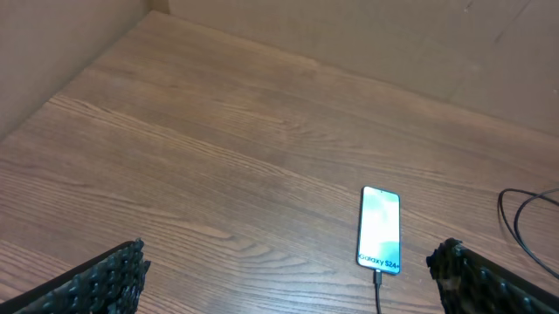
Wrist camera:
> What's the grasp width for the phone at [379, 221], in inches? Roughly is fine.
Around 3in.
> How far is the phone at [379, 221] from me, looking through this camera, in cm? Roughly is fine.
Around 53cm.
